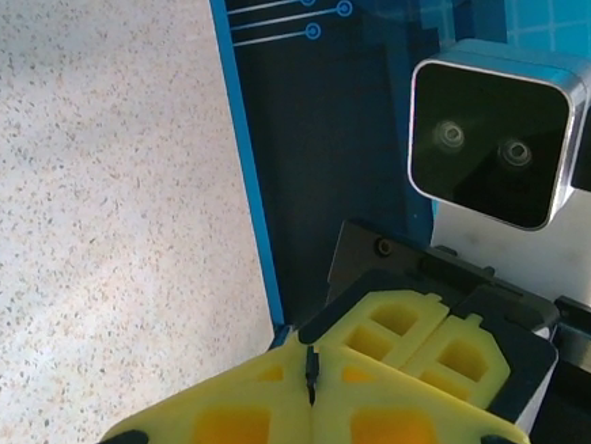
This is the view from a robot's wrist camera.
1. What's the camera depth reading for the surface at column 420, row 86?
The depth is 13.8 centimeters.
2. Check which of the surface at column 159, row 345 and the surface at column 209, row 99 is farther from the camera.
The surface at column 209, row 99 is deeper.
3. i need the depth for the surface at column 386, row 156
61.4 centimeters or so.
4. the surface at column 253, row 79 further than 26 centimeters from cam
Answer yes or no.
yes
